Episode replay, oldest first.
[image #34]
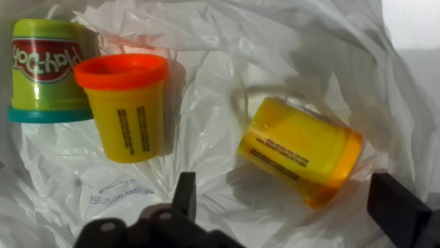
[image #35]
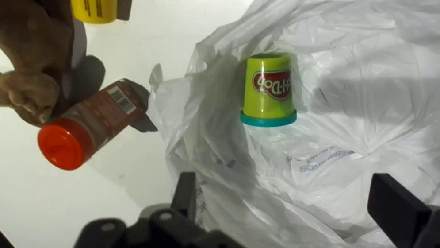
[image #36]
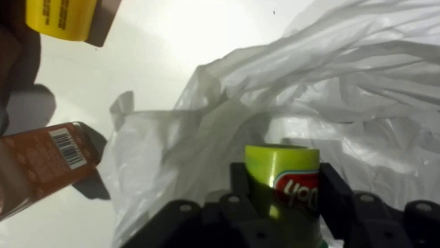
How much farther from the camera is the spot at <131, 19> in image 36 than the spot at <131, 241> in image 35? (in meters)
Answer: 0.124 m
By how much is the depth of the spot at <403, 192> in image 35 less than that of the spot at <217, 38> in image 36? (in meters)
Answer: 0.089 m
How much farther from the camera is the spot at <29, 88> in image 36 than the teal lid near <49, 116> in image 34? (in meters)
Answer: 0.077 m
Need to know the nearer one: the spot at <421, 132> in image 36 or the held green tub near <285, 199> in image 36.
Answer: The held green tub near <285, 199> in image 36
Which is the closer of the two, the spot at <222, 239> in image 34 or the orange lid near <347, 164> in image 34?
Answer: The spot at <222, 239> in image 34
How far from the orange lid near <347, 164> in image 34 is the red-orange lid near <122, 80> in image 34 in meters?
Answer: 0.124 m
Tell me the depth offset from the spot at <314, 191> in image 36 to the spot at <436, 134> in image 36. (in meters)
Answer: 0.052 m
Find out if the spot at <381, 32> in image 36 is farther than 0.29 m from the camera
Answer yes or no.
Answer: No
